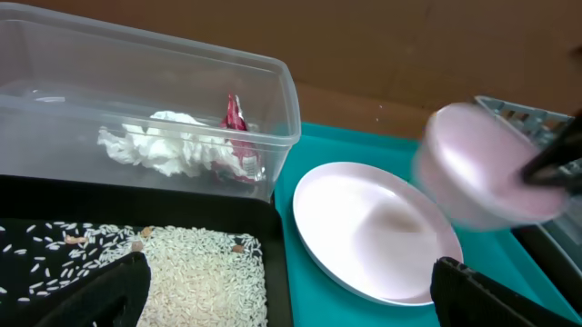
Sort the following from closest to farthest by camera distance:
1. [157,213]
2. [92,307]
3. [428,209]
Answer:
[92,307]
[157,213]
[428,209]

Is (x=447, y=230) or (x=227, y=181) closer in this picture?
(x=227, y=181)

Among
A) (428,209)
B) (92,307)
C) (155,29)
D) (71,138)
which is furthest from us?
(155,29)

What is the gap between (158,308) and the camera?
0.212m

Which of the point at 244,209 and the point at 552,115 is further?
the point at 552,115

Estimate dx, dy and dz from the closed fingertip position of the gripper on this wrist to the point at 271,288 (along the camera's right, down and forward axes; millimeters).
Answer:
(-16, 67, 144)

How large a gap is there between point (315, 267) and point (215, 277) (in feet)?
0.301

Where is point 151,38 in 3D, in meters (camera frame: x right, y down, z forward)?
(-0.165, -0.148, 0.344)

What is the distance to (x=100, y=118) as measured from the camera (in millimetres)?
210

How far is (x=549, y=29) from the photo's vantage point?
1.916ft

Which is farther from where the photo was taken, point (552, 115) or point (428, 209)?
point (552, 115)

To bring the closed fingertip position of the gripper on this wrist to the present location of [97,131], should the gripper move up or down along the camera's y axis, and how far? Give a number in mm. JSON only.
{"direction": "up", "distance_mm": 59}

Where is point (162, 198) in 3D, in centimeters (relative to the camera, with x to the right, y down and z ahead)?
(-11.1, 2.9, 25.2)

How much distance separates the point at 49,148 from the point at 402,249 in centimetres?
33.1

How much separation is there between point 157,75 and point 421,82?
52.4 centimetres

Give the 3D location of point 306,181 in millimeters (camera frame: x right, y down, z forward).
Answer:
(16, 19, 338)

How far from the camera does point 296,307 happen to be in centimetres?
24.2

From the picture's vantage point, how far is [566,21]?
57.7 centimetres

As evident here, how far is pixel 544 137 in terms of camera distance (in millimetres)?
528

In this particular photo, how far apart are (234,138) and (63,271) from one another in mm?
161

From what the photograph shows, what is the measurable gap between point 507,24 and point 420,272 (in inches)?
21.95

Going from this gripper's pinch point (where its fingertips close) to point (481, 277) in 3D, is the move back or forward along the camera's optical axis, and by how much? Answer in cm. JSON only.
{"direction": "back", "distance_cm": 1.9}

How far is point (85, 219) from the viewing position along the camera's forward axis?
25.0cm

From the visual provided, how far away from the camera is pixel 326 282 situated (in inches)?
10.58

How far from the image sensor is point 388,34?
0.565m

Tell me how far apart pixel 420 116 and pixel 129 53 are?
0.552m

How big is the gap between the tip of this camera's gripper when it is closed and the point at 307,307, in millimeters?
173
